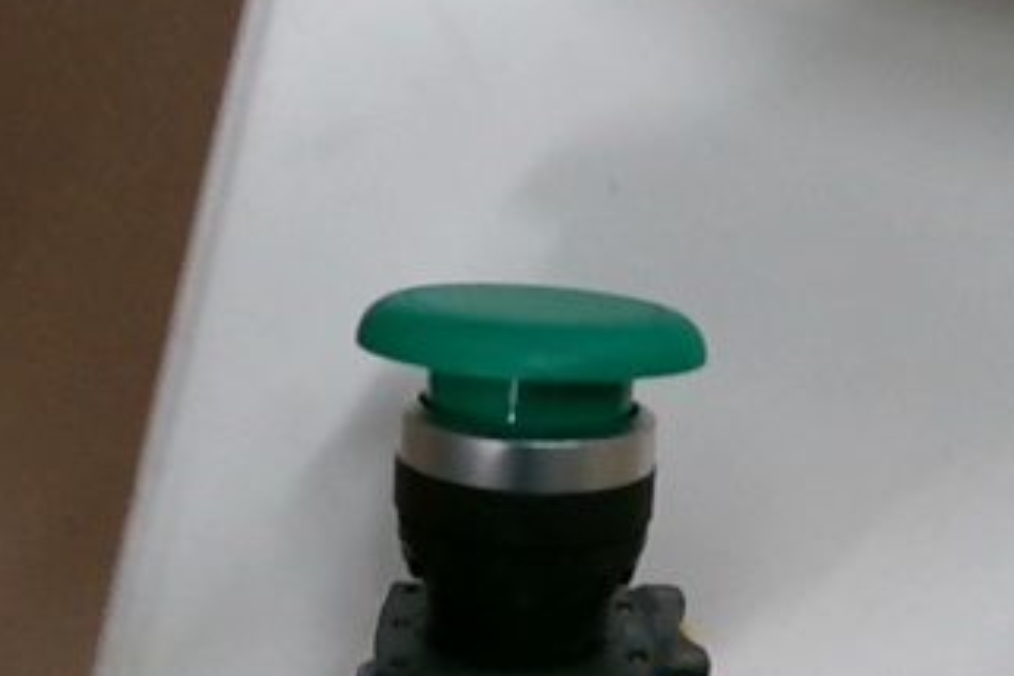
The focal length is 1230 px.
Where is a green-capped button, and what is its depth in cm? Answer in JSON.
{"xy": [532, 361], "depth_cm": 12.8}
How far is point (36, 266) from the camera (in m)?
0.255
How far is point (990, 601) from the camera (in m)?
0.209
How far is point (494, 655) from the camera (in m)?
0.135
